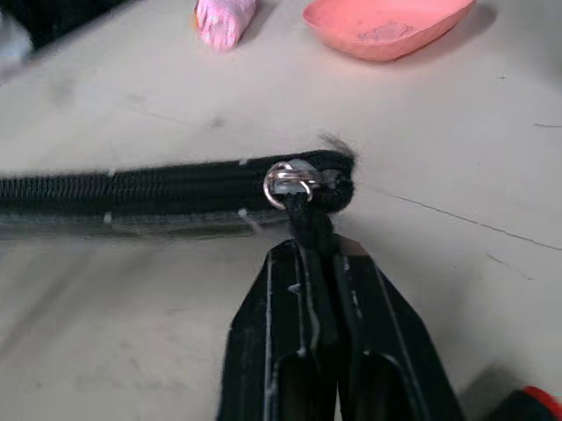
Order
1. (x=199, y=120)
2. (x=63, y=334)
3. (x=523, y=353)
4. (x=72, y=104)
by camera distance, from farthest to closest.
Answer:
(x=72, y=104) → (x=199, y=120) → (x=63, y=334) → (x=523, y=353)

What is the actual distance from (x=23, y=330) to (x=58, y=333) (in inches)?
1.13

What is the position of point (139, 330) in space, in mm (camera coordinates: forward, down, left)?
(193, 67, 77)

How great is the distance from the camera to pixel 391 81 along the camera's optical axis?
0.292 metres

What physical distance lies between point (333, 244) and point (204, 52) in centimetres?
42.1

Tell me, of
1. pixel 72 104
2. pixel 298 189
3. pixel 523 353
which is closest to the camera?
pixel 298 189

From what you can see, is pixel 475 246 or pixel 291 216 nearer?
pixel 291 216

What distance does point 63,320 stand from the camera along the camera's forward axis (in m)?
0.210

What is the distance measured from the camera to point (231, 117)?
31.4cm

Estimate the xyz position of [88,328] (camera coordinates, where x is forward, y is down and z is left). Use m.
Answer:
(0.202, 0.070, 0.112)

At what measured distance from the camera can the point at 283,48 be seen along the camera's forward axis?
381 mm

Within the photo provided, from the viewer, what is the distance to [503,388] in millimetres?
133

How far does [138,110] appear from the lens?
0.372 m

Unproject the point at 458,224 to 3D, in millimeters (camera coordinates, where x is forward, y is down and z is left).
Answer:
(187, 7, -98)

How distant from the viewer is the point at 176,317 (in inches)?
7.56

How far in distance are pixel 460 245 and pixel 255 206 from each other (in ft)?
0.440

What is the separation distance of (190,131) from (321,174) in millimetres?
256

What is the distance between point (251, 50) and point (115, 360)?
0.348 meters

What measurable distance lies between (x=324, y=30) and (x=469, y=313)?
278 millimetres

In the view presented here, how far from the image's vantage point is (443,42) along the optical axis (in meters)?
0.308

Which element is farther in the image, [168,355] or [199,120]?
[199,120]

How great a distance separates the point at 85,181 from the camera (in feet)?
0.306

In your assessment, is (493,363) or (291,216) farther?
(493,363)
